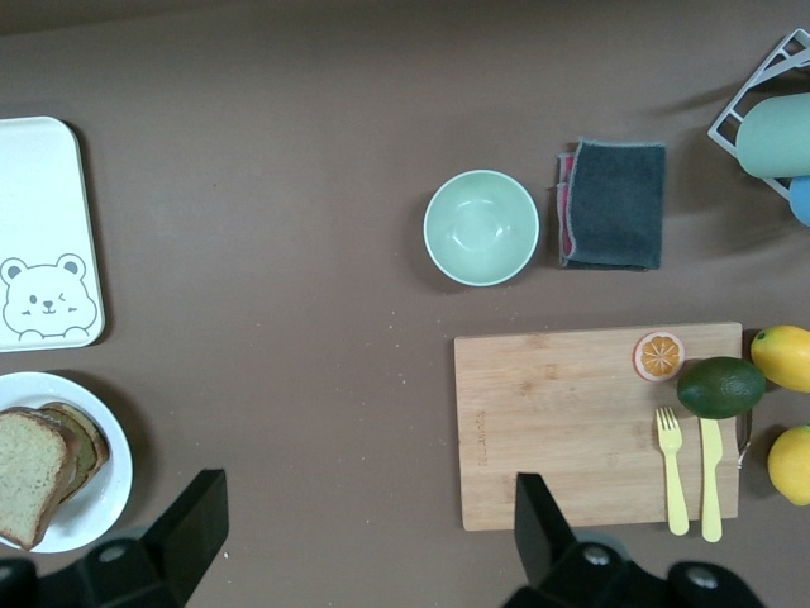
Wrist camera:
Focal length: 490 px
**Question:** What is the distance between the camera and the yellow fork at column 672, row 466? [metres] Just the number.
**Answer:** 0.573

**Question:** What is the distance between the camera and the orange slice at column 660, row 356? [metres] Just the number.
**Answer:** 0.558

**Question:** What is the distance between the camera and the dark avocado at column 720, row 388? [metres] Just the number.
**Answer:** 0.507

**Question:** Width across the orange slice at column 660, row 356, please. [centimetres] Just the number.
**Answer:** 5.9

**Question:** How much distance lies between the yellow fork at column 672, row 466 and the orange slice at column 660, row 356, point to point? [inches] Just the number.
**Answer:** 5.3

